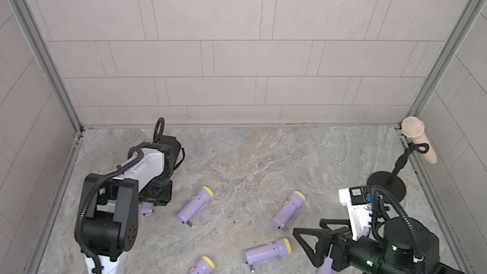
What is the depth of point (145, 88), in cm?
113.2
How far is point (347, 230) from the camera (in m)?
0.587
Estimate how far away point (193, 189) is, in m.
1.043
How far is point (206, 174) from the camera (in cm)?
108.2
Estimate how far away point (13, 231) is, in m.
0.894
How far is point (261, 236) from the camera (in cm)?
94.8
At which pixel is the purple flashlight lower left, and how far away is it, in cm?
(204, 266), 85.6 cm
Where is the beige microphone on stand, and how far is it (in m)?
(413, 127), 0.823 m
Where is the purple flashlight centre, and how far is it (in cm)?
(253, 255), 87.8 cm
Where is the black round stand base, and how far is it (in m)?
(388, 180), 1.025 m
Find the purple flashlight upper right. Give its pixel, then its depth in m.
(297, 199), 0.984 m
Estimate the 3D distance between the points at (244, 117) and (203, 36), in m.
0.334
